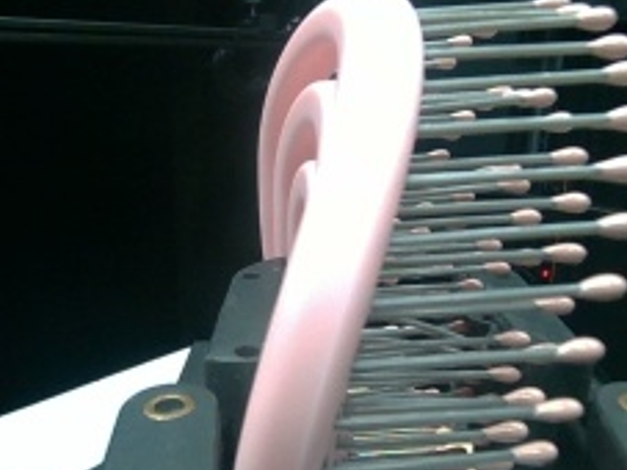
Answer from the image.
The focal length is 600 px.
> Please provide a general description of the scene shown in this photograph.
A pink hairbrush with many grey bristles ending in pale pink rounded tips fills much of the view, with its bristles pointing to the right. Dark mechanical parts are visible below and behind it. The background is mostly black, with a white surface at the lower left.
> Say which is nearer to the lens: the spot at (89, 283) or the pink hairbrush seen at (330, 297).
the pink hairbrush seen at (330, 297)
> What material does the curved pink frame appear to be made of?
It appears to be made of smooth plastic.
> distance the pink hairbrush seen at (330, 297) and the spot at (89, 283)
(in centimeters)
~132.2cm
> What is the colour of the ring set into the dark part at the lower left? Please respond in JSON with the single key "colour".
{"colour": "gold"}
